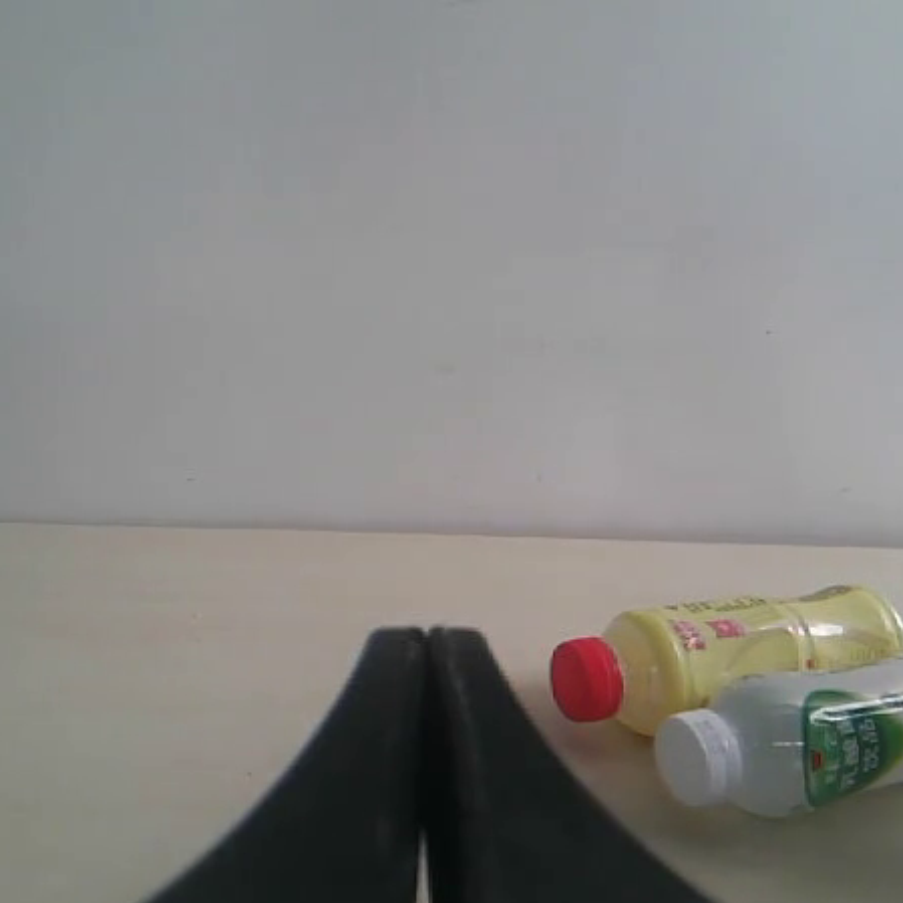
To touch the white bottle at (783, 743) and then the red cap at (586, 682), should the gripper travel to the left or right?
left

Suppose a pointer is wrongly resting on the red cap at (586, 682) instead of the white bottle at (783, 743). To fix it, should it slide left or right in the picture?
right

